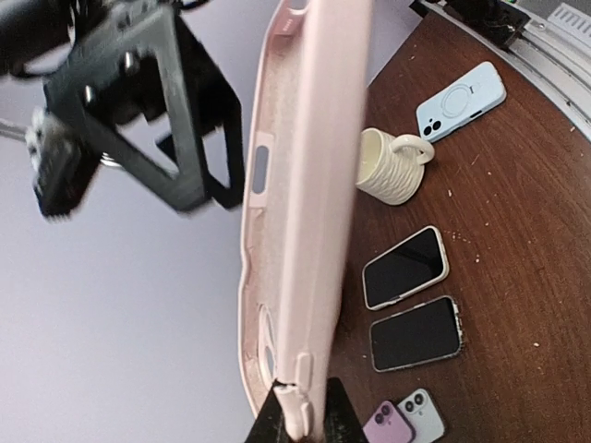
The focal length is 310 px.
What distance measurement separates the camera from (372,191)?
1.454ft

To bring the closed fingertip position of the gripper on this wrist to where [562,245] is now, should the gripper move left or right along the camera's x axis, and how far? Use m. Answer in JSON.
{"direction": "right", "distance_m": 0.255}

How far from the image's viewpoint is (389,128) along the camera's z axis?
1.749ft

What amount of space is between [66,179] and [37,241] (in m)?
0.64

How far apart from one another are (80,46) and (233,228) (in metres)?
0.79

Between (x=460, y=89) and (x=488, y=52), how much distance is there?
0.08m

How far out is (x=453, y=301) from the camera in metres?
0.33

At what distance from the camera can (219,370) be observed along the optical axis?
0.63 m

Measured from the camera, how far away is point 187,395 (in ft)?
1.84

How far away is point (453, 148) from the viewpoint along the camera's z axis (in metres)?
0.39

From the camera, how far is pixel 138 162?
0.355 feet

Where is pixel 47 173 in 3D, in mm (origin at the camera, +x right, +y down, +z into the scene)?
(-151, -34, 138)

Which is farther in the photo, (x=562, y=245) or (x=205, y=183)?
(x=562, y=245)

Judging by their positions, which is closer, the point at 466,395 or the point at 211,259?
the point at 466,395

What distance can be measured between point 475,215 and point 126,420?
0.69m

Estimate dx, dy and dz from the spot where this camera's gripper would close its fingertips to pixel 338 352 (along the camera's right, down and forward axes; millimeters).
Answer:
(58, 155, 413)

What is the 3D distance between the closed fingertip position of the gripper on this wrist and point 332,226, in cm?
6.8

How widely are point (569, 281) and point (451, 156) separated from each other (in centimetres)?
23.6

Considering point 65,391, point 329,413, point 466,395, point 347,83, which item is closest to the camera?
point 347,83

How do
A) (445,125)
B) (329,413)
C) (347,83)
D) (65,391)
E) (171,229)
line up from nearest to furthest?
(347,83)
(329,413)
(445,125)
(65,391)
(171,229)

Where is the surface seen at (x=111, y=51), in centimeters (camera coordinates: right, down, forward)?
(-7.6, -7.1, 9.3)

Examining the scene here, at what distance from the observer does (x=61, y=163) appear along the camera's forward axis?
5.44 inches

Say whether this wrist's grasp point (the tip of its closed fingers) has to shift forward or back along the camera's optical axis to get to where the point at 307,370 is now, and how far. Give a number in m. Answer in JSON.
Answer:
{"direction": "back", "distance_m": 0.034}

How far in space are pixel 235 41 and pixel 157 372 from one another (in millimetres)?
721

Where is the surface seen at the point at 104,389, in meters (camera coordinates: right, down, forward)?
(-0.398, 0.316, 0.481)

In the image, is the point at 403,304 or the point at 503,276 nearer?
the point at 503,276

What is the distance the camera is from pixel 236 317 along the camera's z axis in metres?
0.73
